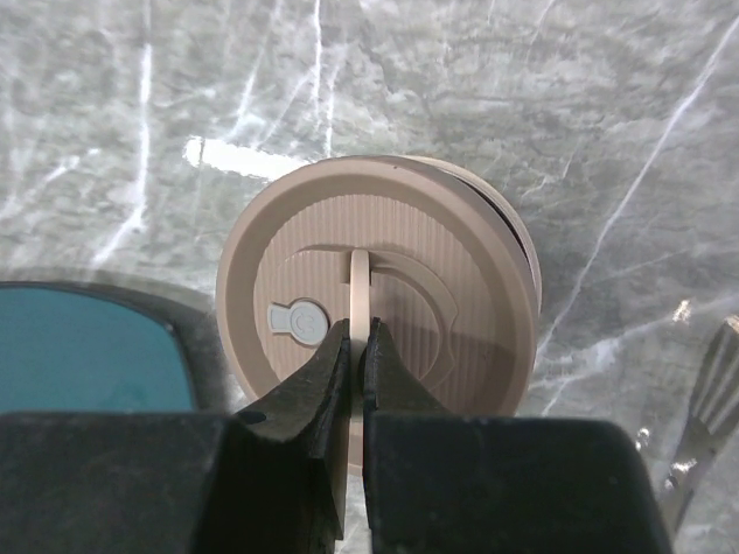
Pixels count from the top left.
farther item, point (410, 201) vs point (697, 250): point (697, 250)
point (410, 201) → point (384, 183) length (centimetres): 1.0
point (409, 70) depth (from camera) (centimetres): 22.6
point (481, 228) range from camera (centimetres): 13.9
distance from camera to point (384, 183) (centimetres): 14.5
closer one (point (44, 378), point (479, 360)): point (479, 360)
